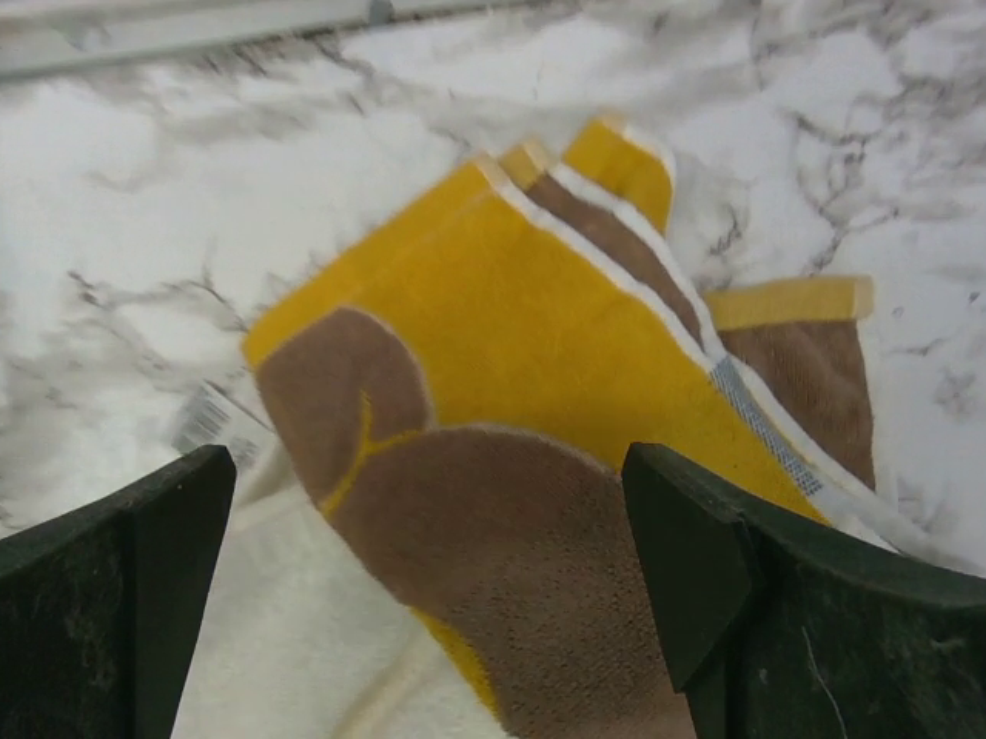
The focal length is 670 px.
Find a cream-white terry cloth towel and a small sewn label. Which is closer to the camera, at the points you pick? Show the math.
Cream-white terry cloth towel: pixel (321, 665), depth ≈ 19.9 cm
Small sewn label: pixel (216, 422), depth ≈ 24.9 cm
Depths: 19.9 < 24.9
Closer to the camera: cream-white terry cloth towel
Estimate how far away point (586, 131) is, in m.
0.242
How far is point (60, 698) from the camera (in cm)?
8.4
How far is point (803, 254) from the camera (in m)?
0.237
